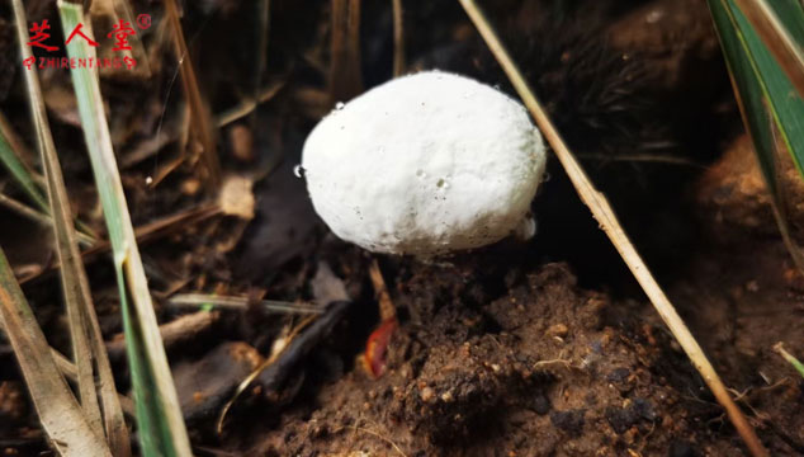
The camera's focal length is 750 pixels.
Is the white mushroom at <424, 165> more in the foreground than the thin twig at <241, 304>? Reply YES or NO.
YES
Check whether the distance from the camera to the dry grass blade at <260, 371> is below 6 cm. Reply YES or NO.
NO
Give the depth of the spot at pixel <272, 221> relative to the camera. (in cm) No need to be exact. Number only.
15
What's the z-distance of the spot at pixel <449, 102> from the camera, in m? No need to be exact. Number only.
0.12
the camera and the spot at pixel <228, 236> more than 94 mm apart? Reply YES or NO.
YES
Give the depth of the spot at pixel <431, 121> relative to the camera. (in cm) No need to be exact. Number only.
11
